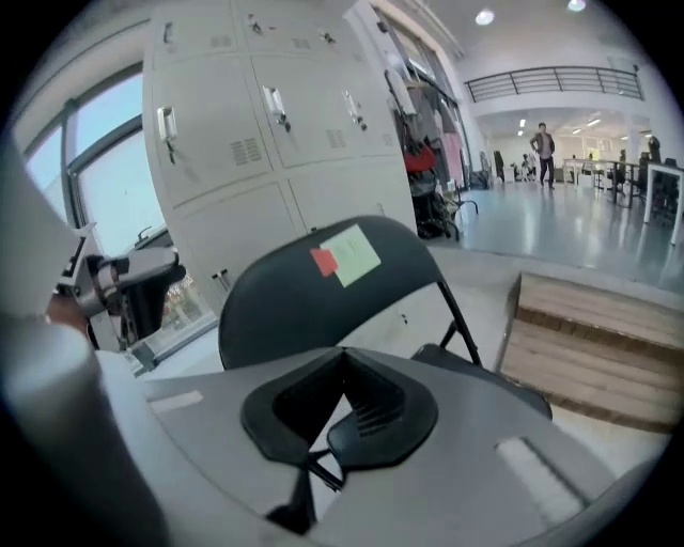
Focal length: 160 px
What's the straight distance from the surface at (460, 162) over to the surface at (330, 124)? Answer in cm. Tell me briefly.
About 192.5 cm, straight-line.
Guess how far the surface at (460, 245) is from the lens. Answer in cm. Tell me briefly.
107.5 cm from the camera.
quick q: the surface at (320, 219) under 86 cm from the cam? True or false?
true
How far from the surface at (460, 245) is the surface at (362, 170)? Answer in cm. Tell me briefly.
roughly 102.0 cm
